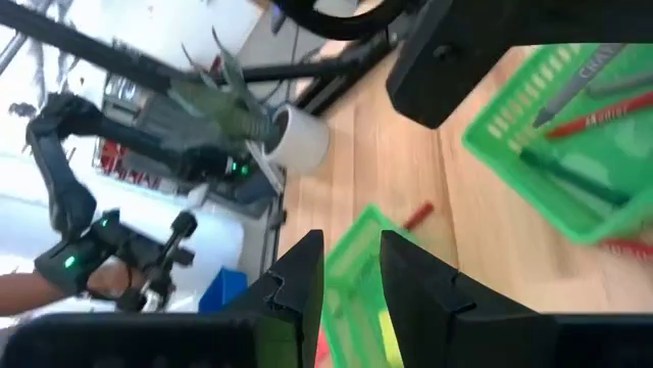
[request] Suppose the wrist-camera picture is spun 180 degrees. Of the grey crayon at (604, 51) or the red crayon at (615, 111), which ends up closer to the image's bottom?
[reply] the grey crayon
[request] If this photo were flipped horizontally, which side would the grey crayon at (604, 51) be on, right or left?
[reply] left
